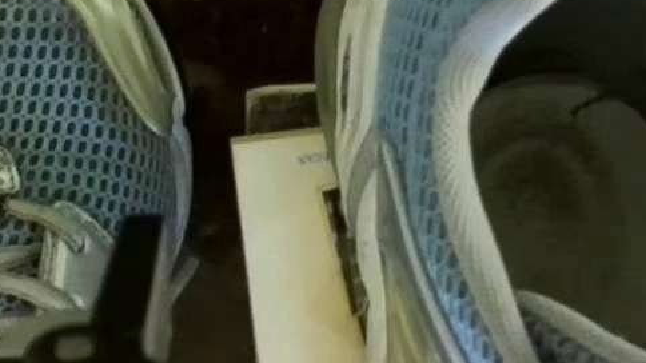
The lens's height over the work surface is 0.313 metres.
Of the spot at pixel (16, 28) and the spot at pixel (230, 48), the spot at pixel (16, 28) is higher.
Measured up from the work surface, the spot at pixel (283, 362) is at 0.052 metres.
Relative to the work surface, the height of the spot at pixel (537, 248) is 0.089 metres.
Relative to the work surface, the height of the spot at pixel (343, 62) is 0.076 metres.
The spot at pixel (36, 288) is 0.084 metres above the work surface.
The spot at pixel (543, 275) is 0.091 metres above the work surface.
